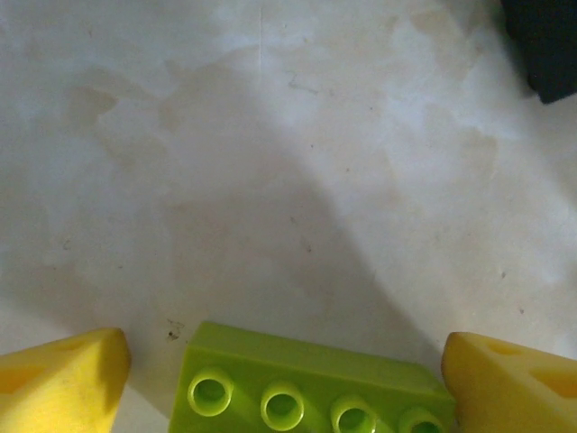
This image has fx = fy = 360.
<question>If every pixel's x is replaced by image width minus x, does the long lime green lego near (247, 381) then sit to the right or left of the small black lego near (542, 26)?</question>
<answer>right</answer>
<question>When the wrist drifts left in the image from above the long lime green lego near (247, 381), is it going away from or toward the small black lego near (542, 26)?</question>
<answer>away from</answer>
